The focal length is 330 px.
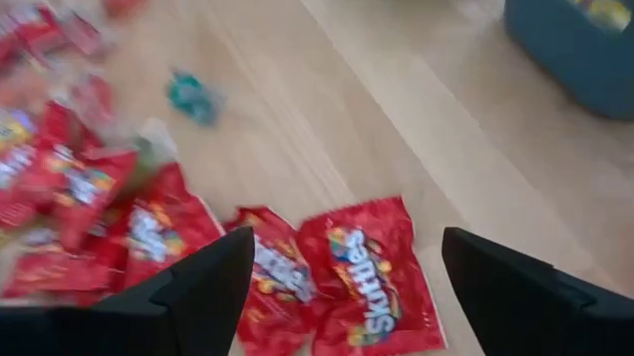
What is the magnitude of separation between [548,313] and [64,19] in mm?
381

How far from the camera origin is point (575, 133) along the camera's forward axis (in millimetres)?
199

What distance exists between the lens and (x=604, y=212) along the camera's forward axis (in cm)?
18.0

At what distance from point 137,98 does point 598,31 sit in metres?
0.294

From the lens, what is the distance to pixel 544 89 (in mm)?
212

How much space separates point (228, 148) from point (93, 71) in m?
0.143

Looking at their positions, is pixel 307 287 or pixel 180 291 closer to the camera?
pixel 180 291

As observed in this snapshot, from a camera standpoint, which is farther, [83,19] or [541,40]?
[83,19]

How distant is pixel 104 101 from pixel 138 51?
0.053m

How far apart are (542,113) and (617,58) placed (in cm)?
4.9

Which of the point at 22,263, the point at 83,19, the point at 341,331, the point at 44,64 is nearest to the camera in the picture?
the point at 341,331

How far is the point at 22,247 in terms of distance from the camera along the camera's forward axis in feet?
0.634

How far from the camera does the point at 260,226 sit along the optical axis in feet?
0.630

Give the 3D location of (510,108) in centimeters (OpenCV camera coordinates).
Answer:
(12.6, -4.5, 21.0)

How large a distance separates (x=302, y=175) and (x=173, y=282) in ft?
0.486

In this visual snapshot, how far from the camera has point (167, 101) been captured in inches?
9.62

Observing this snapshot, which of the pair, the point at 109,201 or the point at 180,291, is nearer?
the point at 180,291

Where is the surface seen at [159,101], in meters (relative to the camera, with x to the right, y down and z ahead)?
(-0.120, -0.058, 0.245)

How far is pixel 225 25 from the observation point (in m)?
0.267

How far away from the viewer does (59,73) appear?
0.848 ft

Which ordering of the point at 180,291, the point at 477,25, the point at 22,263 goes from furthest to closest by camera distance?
the point at 477,25 → the point at 22,263 → the point at 180,291

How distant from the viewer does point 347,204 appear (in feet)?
0.655

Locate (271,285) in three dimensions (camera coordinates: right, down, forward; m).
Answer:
(-0.025, 0.058, 0.176)
